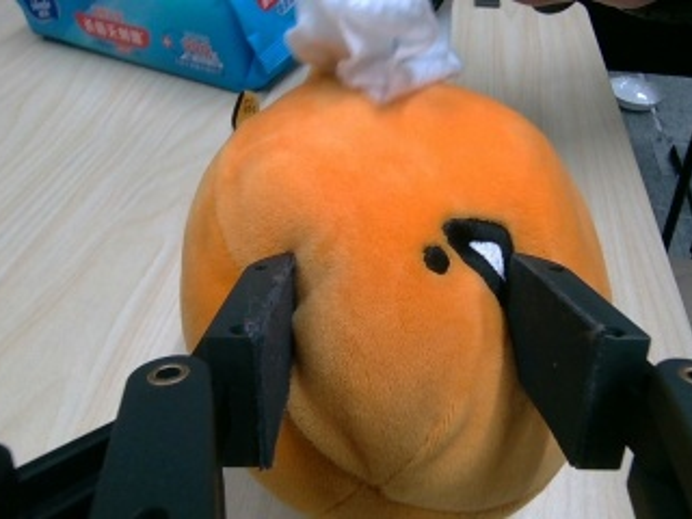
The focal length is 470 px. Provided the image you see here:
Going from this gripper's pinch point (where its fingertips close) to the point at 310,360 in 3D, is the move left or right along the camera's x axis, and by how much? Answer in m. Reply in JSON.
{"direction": "left", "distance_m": 0.020}

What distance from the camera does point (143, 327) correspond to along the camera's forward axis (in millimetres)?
190

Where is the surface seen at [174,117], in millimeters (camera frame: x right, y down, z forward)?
(-103, -85, 284)

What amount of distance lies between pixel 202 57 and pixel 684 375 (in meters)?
0.299

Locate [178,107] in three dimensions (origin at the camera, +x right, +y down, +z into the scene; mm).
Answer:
(-103, -94, 292)

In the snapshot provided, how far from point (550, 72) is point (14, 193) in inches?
13.08

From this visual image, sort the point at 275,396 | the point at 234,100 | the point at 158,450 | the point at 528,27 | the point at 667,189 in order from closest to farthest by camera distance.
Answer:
1. the point at 158,450
2. the point at 275,396
3. the point at 234,100
4. the point at 528,27
5. the point at 667,189

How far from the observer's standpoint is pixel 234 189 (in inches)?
3.90

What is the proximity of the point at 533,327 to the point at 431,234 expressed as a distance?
26mm

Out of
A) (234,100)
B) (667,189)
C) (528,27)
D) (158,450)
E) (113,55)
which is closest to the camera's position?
(158,450)

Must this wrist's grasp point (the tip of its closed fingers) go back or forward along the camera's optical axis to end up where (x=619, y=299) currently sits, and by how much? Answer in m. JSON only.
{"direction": "forward", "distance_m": 0.081}

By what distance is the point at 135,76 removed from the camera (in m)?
0.317

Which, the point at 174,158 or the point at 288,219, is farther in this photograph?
the point at 174,158

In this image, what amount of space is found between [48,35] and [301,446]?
1.232 ft

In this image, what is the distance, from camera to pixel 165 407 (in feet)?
0.189

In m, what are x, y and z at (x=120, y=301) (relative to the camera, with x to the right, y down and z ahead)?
(-0.094, 0.018, 0.198)

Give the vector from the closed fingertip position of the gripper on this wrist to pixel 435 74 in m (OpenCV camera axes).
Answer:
(0.012, -0.059, 0.017)

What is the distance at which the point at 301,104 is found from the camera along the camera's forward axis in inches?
4.54

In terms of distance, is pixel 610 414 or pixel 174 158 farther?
pixel 174 158

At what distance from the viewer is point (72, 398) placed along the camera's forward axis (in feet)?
0.560

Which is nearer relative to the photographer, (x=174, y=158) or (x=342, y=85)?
(x=342, y=85)

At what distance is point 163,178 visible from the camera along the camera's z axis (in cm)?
24.8

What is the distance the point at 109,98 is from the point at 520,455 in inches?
12.24

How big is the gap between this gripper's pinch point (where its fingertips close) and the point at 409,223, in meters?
0.026

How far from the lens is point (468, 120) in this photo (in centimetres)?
11.2

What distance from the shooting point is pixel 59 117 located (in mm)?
287

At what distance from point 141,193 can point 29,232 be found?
0.173 feet
